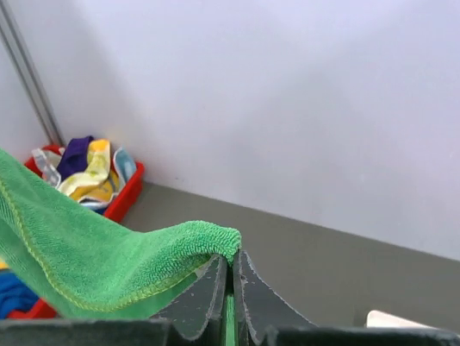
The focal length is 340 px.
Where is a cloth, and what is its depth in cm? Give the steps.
Position in the image: (73, 161)
Edge pixels: (63, 151), (87, 163)
Apparent size = sqrt((87 - 63)^2 + (163 - 151)^2) = 27 px
Physical size ≈ 6.5 cm
Distance from the camera = focal length * physical size / apparent size = 340 * 6.5 / 27 = 81.9 cm
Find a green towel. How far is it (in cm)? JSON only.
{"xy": [95, 267], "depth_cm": 18.7}
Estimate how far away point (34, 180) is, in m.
0.203
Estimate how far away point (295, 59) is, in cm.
57.1
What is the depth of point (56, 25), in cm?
67.4
